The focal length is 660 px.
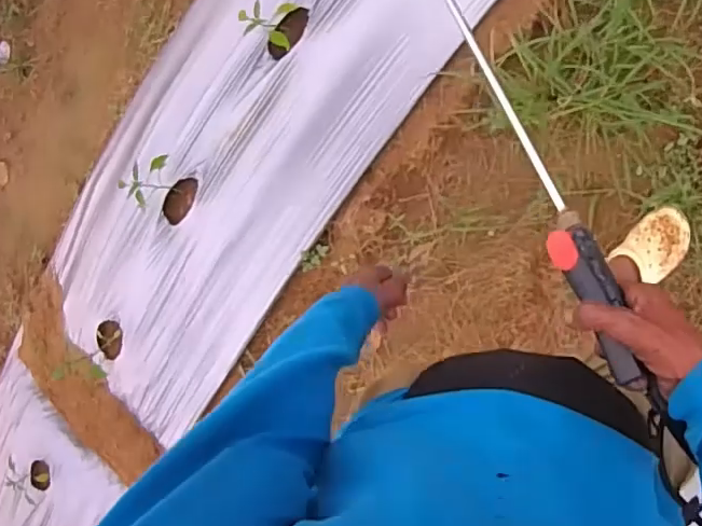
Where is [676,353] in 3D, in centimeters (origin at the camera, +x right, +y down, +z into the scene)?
(22.9, 7.0, 43.1)

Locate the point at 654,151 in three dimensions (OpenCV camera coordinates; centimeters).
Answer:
(58.4, -21.4, 117.0)

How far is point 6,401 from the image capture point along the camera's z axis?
1.789 m

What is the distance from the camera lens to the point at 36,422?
5.574ft

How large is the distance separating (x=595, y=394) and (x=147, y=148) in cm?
113.8

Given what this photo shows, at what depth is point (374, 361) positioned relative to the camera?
1.456 m

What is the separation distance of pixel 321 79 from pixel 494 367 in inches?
31.51

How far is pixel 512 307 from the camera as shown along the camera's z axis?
1314 millimetres

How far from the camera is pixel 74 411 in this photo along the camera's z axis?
1576 mm

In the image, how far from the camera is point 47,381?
1620mm

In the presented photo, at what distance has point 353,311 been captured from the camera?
662 mm

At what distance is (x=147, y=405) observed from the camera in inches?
59.09

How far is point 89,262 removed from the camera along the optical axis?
1534 mm

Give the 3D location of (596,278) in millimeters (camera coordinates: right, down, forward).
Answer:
(192, 14, 497)

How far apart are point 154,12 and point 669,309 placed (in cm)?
147.9
